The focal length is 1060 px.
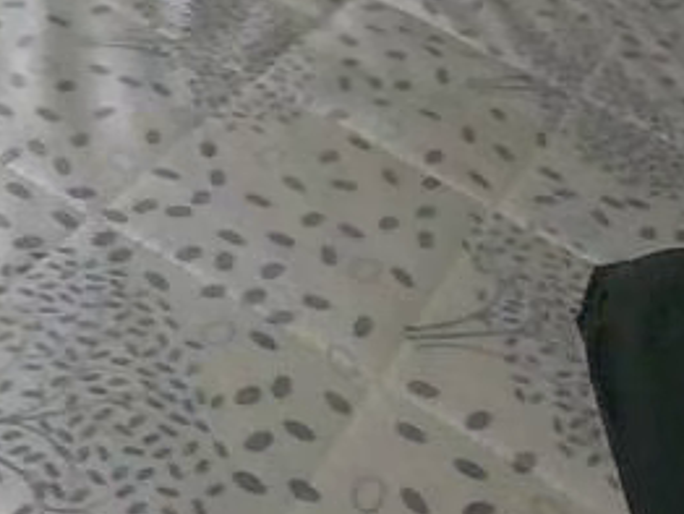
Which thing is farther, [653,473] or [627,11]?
[627,11]

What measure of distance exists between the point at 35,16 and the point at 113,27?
30 millimetres

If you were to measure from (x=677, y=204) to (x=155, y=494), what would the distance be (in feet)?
0.831

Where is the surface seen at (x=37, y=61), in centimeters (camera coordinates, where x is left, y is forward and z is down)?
(10.9, 36.8, -7.1)

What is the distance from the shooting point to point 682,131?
47.1 centimetres

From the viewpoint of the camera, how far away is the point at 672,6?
1.846 ft

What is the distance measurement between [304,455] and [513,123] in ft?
0.653

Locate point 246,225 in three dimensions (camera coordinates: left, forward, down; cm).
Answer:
(3.1, 34.1, -1.0)

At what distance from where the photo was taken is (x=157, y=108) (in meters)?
0.370

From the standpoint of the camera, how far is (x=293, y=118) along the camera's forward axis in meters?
0.392

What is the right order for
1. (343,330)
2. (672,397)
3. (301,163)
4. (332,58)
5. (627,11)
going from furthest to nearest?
(627,11), (332,58), (301,163), (343,330), (672,397)

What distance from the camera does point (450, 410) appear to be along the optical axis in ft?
1.026

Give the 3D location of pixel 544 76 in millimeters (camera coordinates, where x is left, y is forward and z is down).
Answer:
(-83, 471, -77)

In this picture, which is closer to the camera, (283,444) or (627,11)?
(283,444)

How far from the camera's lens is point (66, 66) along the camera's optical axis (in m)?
0.371

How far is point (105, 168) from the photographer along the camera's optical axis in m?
0.338

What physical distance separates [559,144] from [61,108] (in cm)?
19.6

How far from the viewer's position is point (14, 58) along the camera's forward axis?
1.197 feet

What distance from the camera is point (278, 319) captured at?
1.037 feet

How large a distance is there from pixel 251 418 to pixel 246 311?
39 millimetres

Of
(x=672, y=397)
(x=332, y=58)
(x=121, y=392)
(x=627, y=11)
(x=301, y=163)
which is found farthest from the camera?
(x=627, y=11)

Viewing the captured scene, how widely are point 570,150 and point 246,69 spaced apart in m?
0.130

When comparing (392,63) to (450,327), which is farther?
(392,63)
